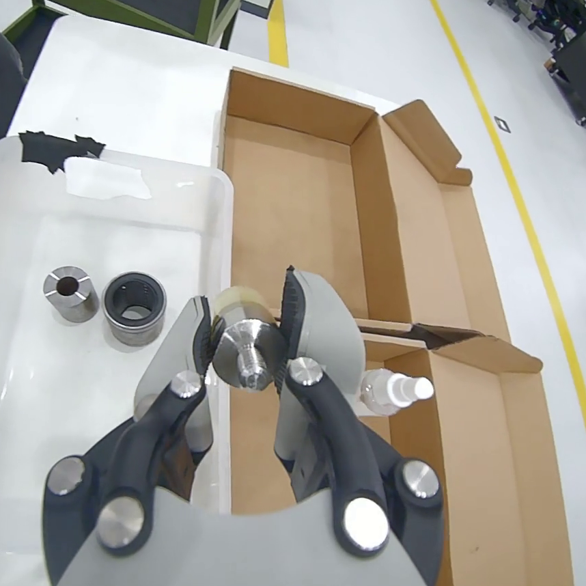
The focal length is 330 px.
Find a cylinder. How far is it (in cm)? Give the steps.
Position in the image: (70, 292)
Opposite edges: (56, 308), (89, 278)
Size in pixels = √((89 − 56)² + (308 − 278)²) = 45 px
True size ≈ 3.7 cm
Distance = focal length × true size / size in pixels = 330 × 3.7 / 45 = 27.1 cm
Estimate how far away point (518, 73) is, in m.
2.496
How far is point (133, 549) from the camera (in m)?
0.053
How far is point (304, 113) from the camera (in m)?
0.454
